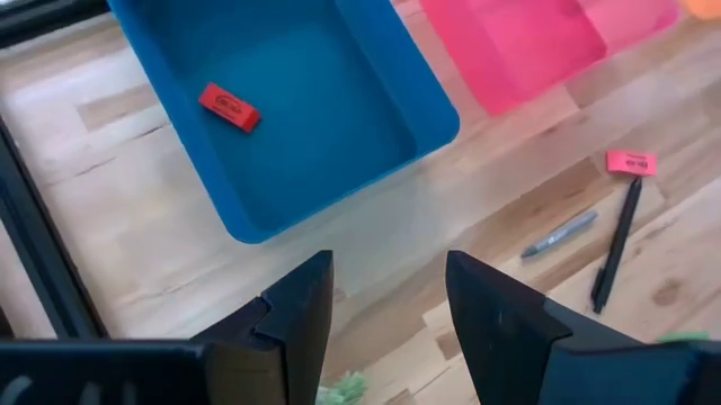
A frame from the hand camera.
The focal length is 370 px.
end effector approach distance the red eraser near (231, 107) (inches) = 8.7
the blue bin near (337, 124) distance along gripper axis (inches) = 9.4
TCP correction for the blue bin near (337, 124) (inches; positive means right and down) = -1.4, -0.5
sideways alignment to the red eraser near (231, 107) (inches; count right as positive) = -4.8
